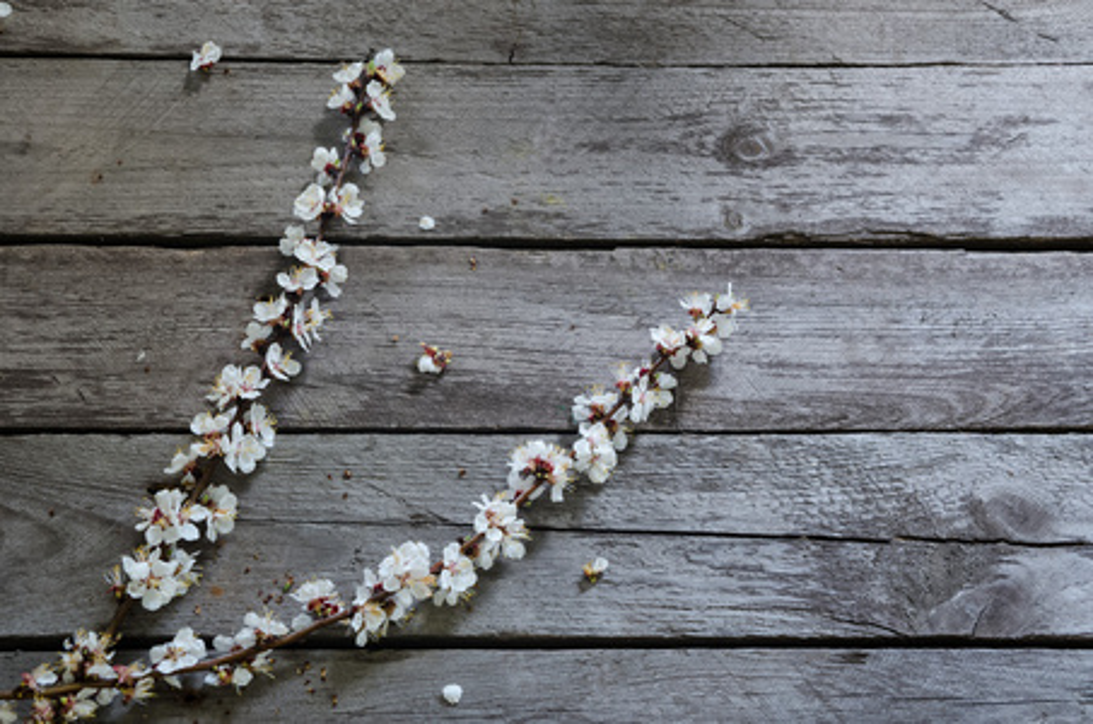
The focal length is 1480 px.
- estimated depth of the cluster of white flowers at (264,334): 74.4 centimeters
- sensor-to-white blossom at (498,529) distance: 71.6 centimeters
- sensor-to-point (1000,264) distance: 76.9 centimeters
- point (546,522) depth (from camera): 73.5 centimeters
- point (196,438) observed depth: 73.8 centimeters
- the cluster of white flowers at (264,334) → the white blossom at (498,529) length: 15.5 centimeters
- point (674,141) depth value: 78.0 centimeters
